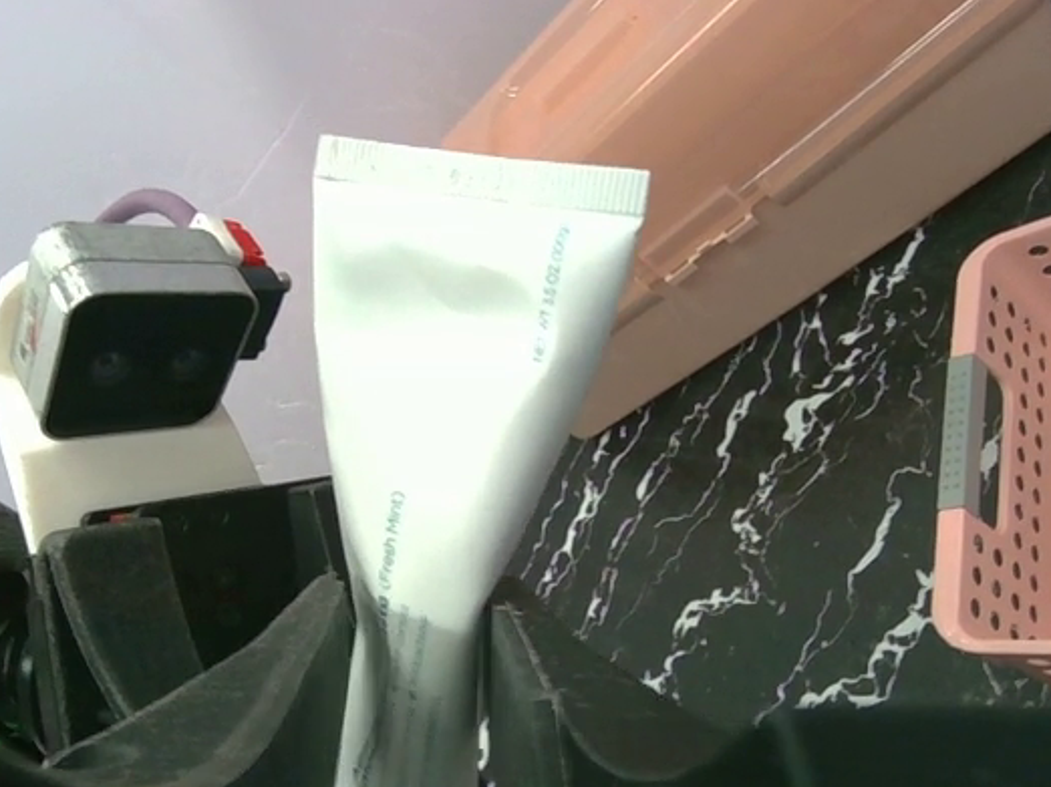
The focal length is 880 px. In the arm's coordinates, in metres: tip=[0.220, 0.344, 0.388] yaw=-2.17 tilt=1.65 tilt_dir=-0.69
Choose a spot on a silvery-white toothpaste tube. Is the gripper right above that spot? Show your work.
Silvery-white toothpaste tube: at (470, 244)
Going straight down, the gripper lands: below the image
Gap right in the image ≈ 0.052 m
Gap up in the image ≈ 0.016 m
Image right, in the arm's axes = (cos(yaw), sin(yaw)) = (cos(-2.17), sin(-2.17)) = (-0.564, -0.826)
Image up, in the arm's axes = (-sin(yaw), cos(yaw)) = (0.826, -0.564)
Move = gap right * image right + gap up * image up = 0.052 * (-0.564, -0.826) + 0.016 * (0.826, -0.564) = (-0.016, -0.052) m
New position = tip + move = (0.220, 0.344) + (-0.016, -0.052) = (0.204, 0.292) m
Length of the move = sqrt((-0.016)^2 + (-0.052)^2) = 0.054 m
Lined up (within 0.02 m)? 0.054 >= 0.02, so no
